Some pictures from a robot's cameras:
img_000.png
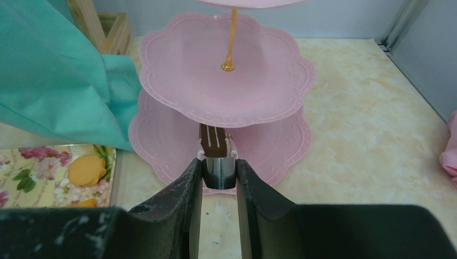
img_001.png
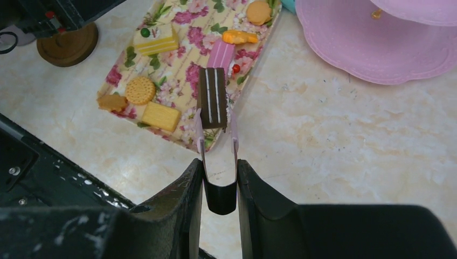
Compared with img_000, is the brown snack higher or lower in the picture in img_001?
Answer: Higher
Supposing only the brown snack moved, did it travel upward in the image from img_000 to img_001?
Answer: Yes
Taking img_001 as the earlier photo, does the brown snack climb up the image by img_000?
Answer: No
